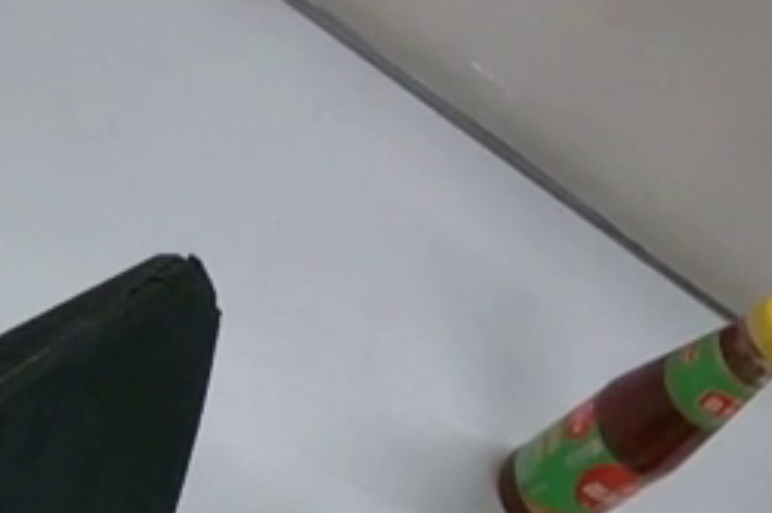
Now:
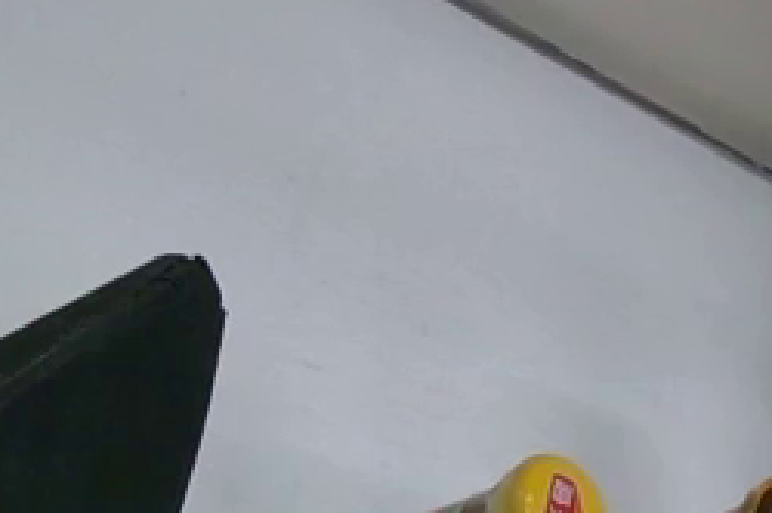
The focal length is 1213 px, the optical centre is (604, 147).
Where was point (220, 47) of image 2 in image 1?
[315, 188]
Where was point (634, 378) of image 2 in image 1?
out of view
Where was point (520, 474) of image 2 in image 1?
out of view
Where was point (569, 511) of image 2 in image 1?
out of view
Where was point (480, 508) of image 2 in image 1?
out of view
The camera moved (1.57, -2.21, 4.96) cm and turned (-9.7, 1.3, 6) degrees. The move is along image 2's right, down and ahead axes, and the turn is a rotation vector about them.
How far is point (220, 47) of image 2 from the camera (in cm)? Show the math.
Match in image 1: (315, 188)
Lens distortion: small
Without the rotation = (315, 188) rotated by (9.7, -1.3, -6) degrees = (279, 14)
Shift in x = 279 - 220 = 59 px
Pixels from centre = 279 - 604 = -325 px
Depth = (focal length · move right - pixels from centre · move ahead) / shift = (1213 · 1.57 - (-325) · 4.96) / 59 = (1904.41 - (-1612)) / 59 = 3516.41 / 59 = 59.6 cm
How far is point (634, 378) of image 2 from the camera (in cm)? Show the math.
Match in image 1: out of view, so can't triangulate
Depth by eye ≈ 65.4 cm
